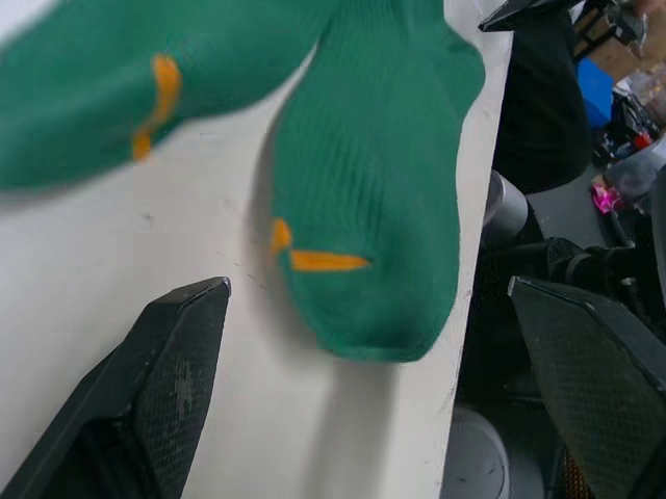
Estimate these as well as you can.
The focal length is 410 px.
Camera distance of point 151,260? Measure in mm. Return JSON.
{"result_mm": 112}
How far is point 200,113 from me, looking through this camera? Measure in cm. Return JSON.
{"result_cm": 13.7}
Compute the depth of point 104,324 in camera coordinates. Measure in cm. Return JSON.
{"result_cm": 10.1}
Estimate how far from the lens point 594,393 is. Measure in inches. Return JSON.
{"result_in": 2.7}
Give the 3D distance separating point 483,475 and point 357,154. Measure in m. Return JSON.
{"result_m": 0.213}
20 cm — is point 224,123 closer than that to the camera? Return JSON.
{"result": true}
